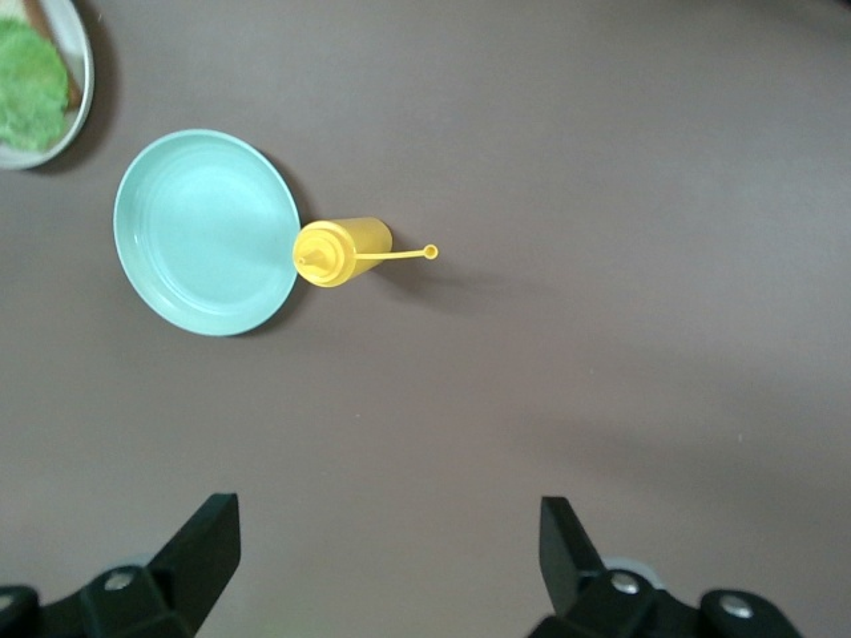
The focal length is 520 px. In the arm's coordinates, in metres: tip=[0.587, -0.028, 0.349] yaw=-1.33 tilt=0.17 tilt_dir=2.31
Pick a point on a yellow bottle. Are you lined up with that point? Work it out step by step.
Yellow bottle: pixel (333, 251)
Going straight down, the gripper lands at: (468, 311)
Offset right in the image ≈ -0.084 m
Offset up in the image ≈ 0.069 m
Image right, in the arm's axes = (cos(yaw), sin(yaw)) = (cos(-1.33), sin(-1.33)) = (0.238, -0.971)
Image up, in the arm's axes = (-sin(yaw), cos(yaw)) = (0.971, 0.238)
Move = offset right * image right + offset up * image up = -0.084 * (0.238, -0.971) + 0.069 * (0.971, 0.238) = (0.047, 0.098) m
Target = tip + move = (0.587, -0.028) + (0.047, 0.098) = (0.634, 0.070) m
Distance to move = sqrt(0.047^2 + 0.098^2) = 0.109 m
Lined up (within 0.02 m)? 0.109 >= 0.02, so no
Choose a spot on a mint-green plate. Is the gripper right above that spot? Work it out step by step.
Mint-green plate: pixel (205, 222)
Going straight down, the gripper lands at: (468, 311)
Offset right in the image ≈ -0.267 m
Offset up in the image ≈ 0.090 m
Image right, in the arm's axes = (cos(yaw), sin(yaw)) = (cos(-1.33), sin(-1.33)) = (0.238, -0.971)
Image up, in the arm's axes = (-sin(yaw), cos(yaw)) = (0.971, 0.238)
Move = offset right * image right + offset up * image up = -0.267 * (0.238, -0.971) + 0.090 * (0.971, 0.238) = (0.024, 0.281) m
Target = tip + move = (0.587, -0.028) + (0.024, 0.281) = (0.611, 0.253) m
Distance to move = sqrt(0.024^2 + 0.281^2) = 0.282 m
Lined up (within 0.02 m)? 0.282 >= 0.02, so no
